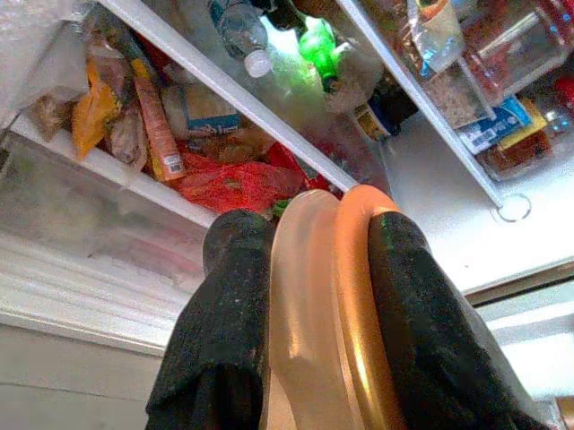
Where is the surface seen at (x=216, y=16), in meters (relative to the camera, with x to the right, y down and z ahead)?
(-0.088, -0.233, 0.428)

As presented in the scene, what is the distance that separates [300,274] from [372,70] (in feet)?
2.151

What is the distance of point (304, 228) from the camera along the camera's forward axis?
0.304 feet

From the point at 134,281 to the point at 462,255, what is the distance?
632 millimetres

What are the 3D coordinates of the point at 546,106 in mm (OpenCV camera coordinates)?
(337, -142, 477)

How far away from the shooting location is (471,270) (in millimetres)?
575

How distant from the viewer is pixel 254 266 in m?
0.075

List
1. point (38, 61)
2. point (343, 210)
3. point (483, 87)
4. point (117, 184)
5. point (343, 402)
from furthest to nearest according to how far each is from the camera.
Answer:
point (117, 184) > point (483, 87) > point (38, 61) > point (343, 210) > point (343, 402)

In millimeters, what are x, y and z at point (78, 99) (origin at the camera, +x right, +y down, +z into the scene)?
(-257, -138, 438)

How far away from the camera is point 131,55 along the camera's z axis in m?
0.513

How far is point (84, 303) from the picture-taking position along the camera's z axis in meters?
0.675

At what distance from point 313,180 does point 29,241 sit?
19.90 inches

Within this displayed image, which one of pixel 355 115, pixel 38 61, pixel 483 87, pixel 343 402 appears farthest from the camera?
pixel 355 115

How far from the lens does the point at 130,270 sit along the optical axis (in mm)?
751

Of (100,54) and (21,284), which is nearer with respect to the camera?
(100,54)

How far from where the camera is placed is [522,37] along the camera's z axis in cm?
36.8

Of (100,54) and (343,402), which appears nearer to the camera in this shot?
(343,402)

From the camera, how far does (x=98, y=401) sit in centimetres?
69.2

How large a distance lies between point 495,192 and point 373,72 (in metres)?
0.297

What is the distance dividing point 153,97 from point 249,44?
0.565 feet

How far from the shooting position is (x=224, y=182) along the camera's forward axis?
574 mm
